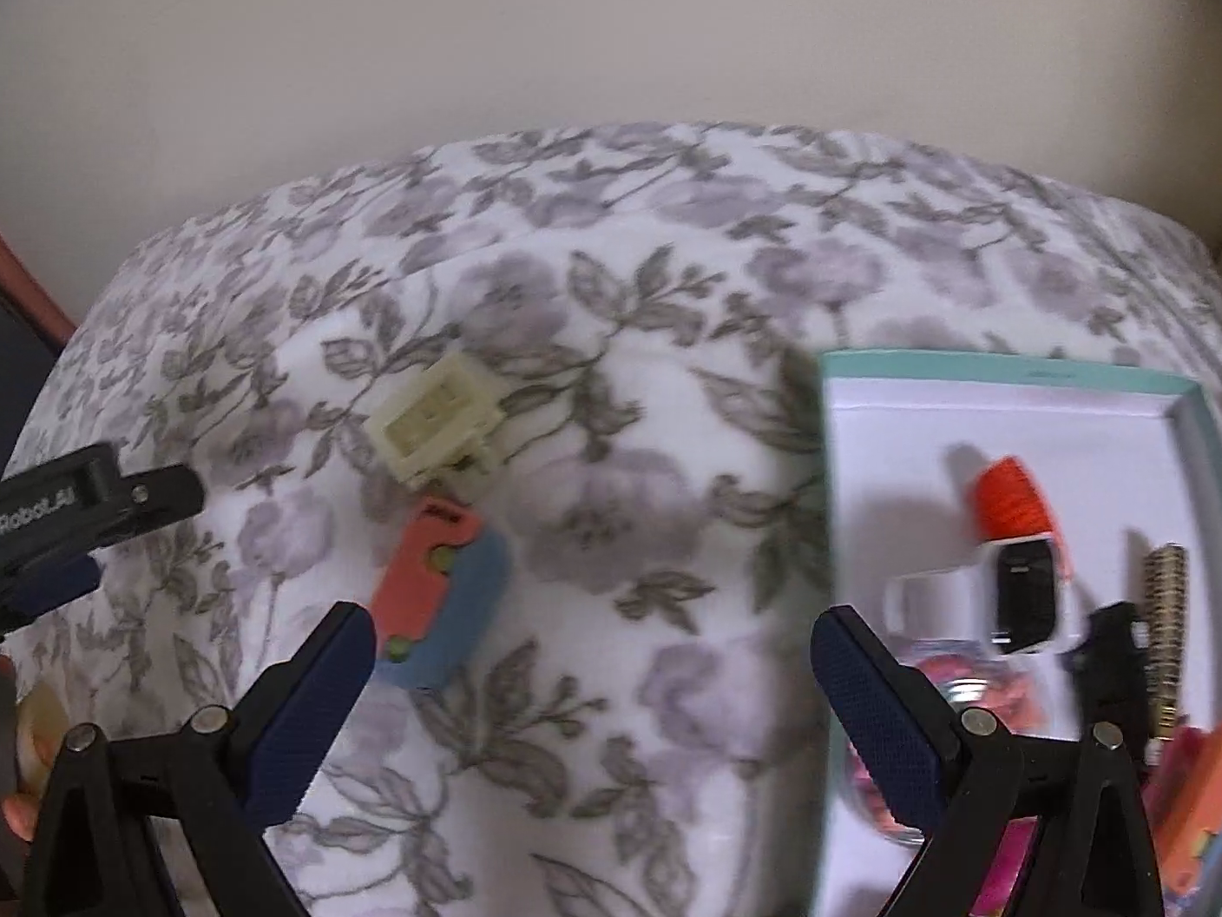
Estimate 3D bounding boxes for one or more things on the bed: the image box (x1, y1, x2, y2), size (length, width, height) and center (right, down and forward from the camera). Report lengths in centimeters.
1. cream plastic connector: [364, 352, 504, 501], [5.5, 4.7, 2.7], [-6.6, -0.9, 21.3] cm

